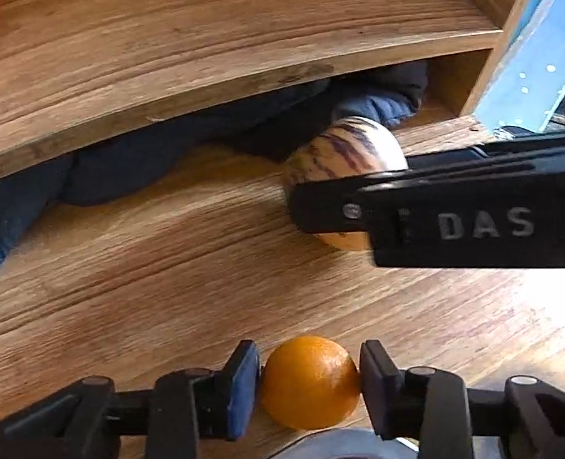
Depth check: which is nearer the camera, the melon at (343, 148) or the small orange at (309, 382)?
small orange

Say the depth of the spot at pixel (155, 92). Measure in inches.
6.3

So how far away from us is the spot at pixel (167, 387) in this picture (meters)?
0.092

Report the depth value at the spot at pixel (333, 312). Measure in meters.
0.194

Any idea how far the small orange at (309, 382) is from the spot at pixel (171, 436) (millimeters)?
75

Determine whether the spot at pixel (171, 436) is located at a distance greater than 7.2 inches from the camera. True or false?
false

